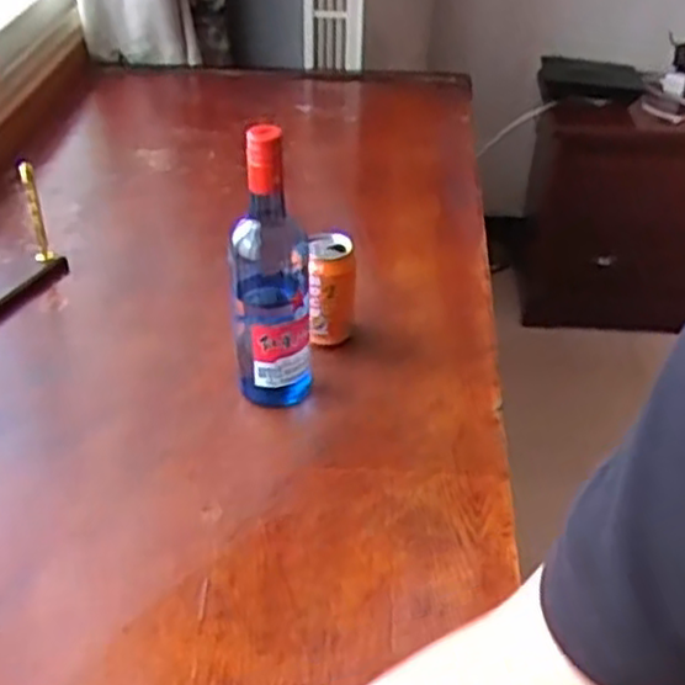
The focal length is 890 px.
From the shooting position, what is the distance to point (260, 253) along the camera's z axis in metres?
0.84

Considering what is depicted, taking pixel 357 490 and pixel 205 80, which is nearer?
pixel 357 490

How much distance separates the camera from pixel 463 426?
2.913ft

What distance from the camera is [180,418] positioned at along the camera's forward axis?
90.3cm

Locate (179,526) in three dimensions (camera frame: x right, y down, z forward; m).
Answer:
(-0.148, 0.167, 0.792)

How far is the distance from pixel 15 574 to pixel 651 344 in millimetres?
2130

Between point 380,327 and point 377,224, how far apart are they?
0.690ft

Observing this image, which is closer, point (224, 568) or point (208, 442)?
point (224, 568)

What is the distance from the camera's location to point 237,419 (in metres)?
0.89

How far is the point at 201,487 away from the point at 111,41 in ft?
4.13

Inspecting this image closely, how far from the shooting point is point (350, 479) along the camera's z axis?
2.738 ft

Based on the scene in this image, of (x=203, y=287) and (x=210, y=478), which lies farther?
(x=203, y=287)

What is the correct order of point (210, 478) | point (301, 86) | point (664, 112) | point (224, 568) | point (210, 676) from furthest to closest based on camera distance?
1. point (664, 112)
2. point (301, 86)
3. point (210, 478)
4. point (224, 568)
5. point (210, 676)

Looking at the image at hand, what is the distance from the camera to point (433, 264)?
1.14 m

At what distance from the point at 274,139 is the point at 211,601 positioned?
0.40 m

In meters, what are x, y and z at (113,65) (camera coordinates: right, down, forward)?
(-0.482, -0.582, 1.888)

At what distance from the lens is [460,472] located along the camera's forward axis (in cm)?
84.8

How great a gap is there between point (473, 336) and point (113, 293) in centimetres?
45.1

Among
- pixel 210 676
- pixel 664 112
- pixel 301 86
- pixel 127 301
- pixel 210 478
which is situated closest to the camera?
pixel 210 676

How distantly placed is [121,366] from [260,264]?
8.90 inches

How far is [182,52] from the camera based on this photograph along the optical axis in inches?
72.52

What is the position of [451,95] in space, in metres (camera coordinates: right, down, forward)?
(0.194, -0.441, 1.630)

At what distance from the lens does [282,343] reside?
0.88m
